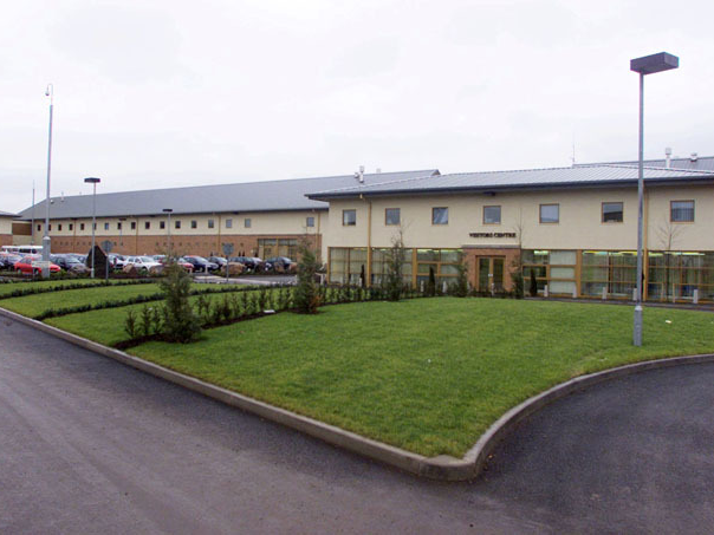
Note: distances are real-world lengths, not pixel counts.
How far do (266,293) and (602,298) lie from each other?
17343mm

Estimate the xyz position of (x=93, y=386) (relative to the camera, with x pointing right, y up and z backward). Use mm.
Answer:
(-4222, -1916, -9483)

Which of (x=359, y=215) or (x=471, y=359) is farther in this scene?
(x=359, y=215)

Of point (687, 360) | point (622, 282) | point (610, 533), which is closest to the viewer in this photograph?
point (610, 533)

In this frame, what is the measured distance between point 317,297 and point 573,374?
7.39 meters

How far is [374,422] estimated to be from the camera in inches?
275

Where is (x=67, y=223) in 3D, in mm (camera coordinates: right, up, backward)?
(-37236, 5636, -76099)

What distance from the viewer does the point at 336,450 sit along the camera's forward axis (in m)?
6.60

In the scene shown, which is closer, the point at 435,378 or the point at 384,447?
the point at 384,447

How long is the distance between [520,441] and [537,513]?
6.78 feet

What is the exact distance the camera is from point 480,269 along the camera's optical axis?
33122 millimetres

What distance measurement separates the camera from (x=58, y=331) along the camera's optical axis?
1488cm

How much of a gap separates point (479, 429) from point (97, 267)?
3293 cm

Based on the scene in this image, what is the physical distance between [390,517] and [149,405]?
15.6 ft

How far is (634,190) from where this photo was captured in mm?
29416

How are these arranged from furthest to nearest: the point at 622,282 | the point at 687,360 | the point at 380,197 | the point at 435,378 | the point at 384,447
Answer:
the point at 380,197 > the point at 622,282 > the point at 687,360 > the point at 435,378 > the point at 384,447

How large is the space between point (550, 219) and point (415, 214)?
7.80m

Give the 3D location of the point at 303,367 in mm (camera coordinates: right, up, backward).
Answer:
(-869, -1622, -9551)

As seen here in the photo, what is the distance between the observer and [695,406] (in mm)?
9013

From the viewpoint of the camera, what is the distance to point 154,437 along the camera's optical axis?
6979 millimetres

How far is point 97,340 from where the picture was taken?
1320cm

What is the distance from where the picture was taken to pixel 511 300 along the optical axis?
2060 cm
